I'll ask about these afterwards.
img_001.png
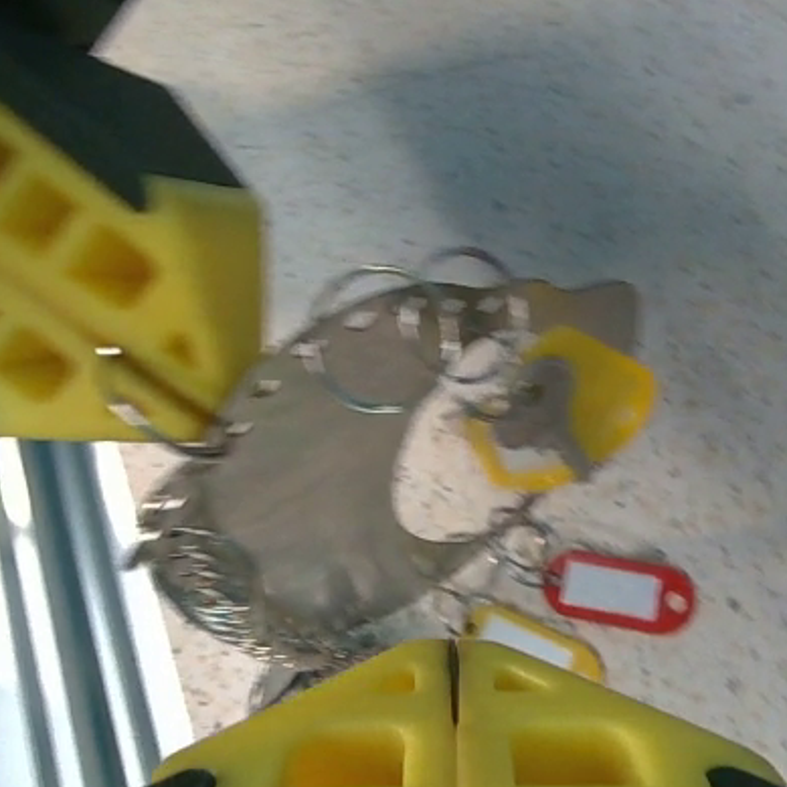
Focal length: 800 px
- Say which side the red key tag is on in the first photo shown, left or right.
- right
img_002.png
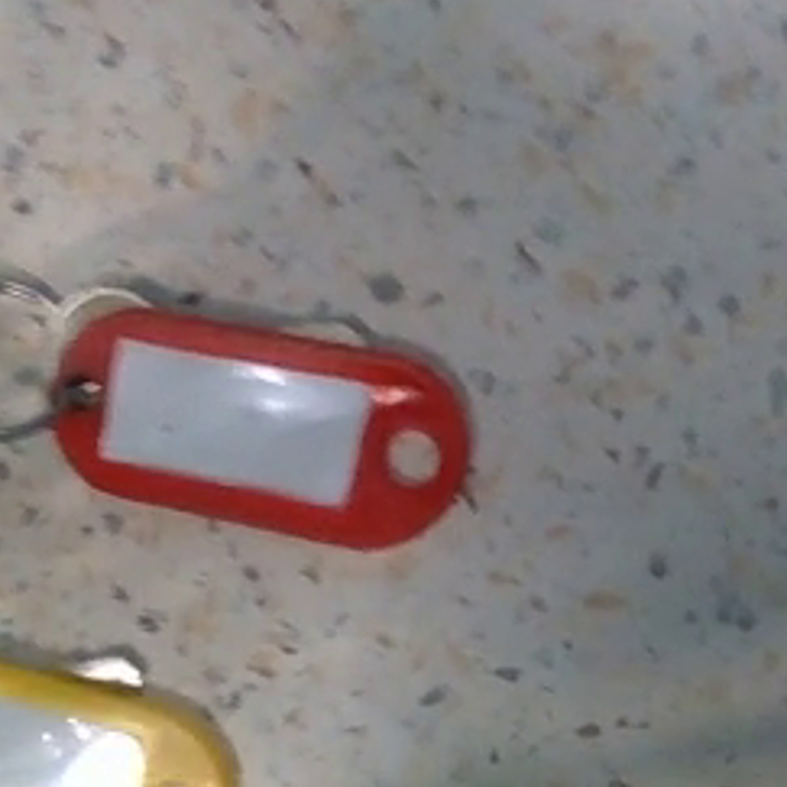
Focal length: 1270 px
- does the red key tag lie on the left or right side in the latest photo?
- left
